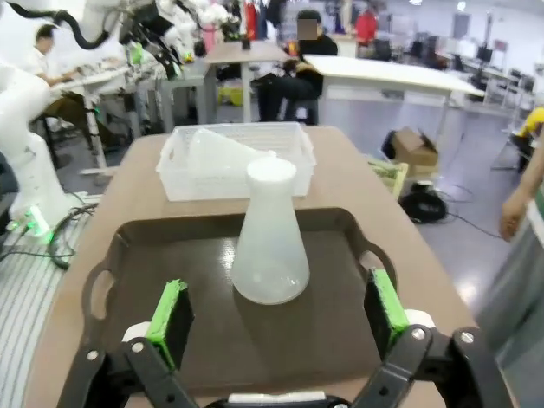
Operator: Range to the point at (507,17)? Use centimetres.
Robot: Around 358.6 centimetres
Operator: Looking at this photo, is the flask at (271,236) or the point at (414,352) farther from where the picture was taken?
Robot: The flask at (271,236)
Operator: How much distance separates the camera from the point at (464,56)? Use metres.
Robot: Around 4.400 metres
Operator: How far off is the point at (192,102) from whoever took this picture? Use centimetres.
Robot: Around 269.6 centimetres
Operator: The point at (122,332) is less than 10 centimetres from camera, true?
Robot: No
